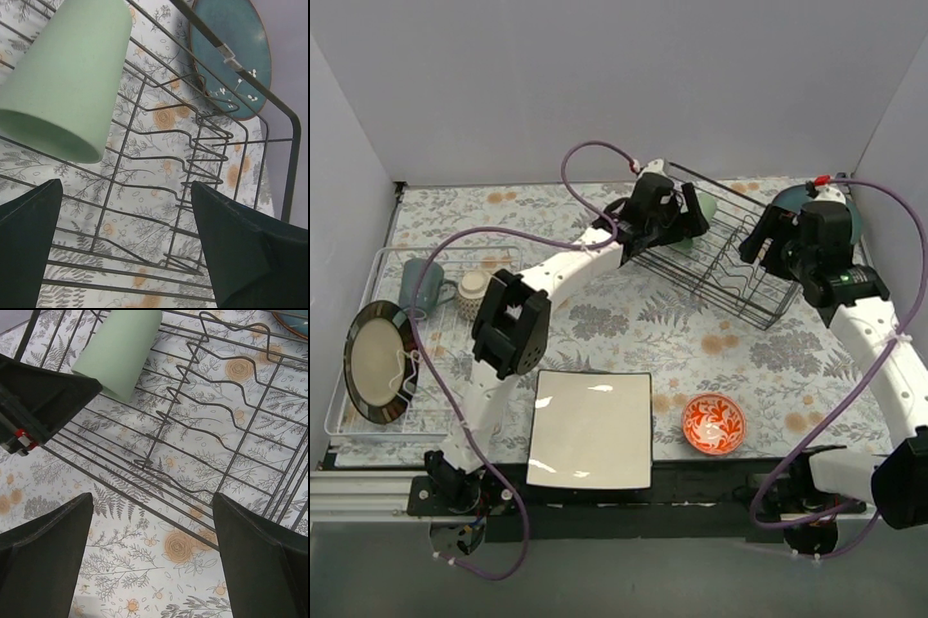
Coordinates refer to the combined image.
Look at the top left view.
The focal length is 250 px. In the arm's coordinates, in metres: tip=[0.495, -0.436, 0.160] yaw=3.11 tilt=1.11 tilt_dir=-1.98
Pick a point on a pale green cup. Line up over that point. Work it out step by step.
Pale green cup: pixel (65, 77)
Where the gripper would land: (50, 185)
Error right in the picture ≈ -0.029 m (measured in the arm's xy plane; from this camera angle, the point appears right of the landing spot)
Error up in the picture ≈ 0.068 m
Picture right, in the arm's axes = (cos(yaw), sin(yaw)) = (cos(3.11), sin(3.11)) = (-1.000, 0.032)
Picture up, in the arm's axes = (-sin(yaw), cos(yaw)) = (-0.032, -1.000)
Move = error right × picture right + error up × picture up = -0.029 × (-1.000, 0.032) + 0.068 × (-0.032, -1.000) = (0.027, -0.069) m
Goal = tip + move = (0.495, -0.436) + (0.027, -0.069) = (0.522, -0.505) m
Length of the move = √(0.027² + (-0.069)²) = 0.074 m
Lined up already (within 0.02 m)? 0.074 ≥ 0.02, so no
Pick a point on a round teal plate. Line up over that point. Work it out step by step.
Round teal plate: pixel (241, 32)
Where the gripper would land: (50, 185)
Error right in the picture ≈ 0.308 m
Error up in the picture ≈ 0.260 m
Picture right, in the arm's axes = (cos(yaw), sin(yaw)) = (cos(3.11), sin(3.11)) = (-1.000, 0.032)
Picture up, in the arm's axes = (-sin(yaw), cos(yaw)) = (-0.032, -1.000)
Move = error right × picture right + error up × picture up = 0.308 × (-1.000, 0.032) + 0.260 × (-0.032, -1.000) = (-0.316, -0.250) m
Goal = tip + move = (0.495, -0.436) + (-0.316, -0.250) = (0.179, -0.686) m
Length of the move = √((-0.316)² + (-0.250)²) = 0.403 m
Lined up already (within 0.02 m)? 0.403 ≥ 0.02, so no
